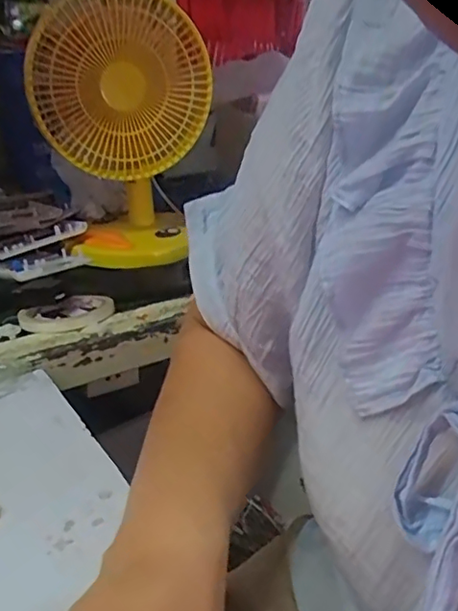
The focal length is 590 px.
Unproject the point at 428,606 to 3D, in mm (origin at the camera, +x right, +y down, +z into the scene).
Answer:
(71, 107, 208)

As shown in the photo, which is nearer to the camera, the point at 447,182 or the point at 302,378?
the point at 447,182

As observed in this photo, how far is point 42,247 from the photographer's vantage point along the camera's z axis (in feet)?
2.535

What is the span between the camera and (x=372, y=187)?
236 mm

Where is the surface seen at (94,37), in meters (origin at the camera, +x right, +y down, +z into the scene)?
(-0.152, -0.301, 0.668)

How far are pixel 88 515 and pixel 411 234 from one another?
281mm

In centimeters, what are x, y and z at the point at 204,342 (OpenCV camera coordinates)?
(-1.6, 2.5, 38.7)

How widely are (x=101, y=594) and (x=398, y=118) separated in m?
0.219

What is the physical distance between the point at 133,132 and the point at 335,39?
0.515m

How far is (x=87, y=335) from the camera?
572 mm

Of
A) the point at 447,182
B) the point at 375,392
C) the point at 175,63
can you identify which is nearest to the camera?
the point at 447,182

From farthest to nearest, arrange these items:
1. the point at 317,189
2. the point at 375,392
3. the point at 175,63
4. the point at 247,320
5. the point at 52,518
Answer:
the point at 175,63 > the point at 52,518 > the point at 247,320 > the point at 317,189 > the point at 375,392

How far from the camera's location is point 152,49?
0.689 meters

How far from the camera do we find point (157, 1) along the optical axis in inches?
26.33

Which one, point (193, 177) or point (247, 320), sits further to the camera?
point (193, 177)

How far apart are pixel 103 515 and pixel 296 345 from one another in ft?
0.631

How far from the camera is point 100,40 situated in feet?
2.207

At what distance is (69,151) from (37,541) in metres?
0.479

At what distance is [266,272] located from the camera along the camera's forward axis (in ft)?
1.008

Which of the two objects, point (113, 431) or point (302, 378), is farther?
point (113, 431)

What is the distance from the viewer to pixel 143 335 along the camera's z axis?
0.594m

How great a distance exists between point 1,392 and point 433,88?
0.421 meters

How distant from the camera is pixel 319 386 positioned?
10.92 inches
